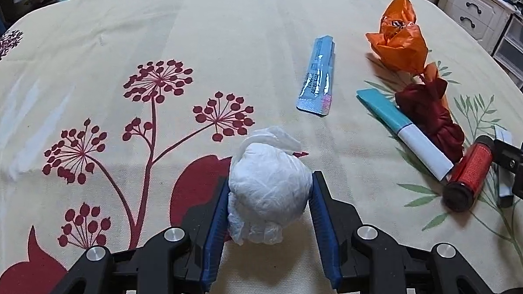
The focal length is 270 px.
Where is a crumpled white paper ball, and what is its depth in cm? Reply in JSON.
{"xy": [266, 190], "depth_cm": 9.6}
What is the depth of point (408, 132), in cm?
16.8
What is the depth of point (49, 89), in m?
0.183
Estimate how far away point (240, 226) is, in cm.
10.0
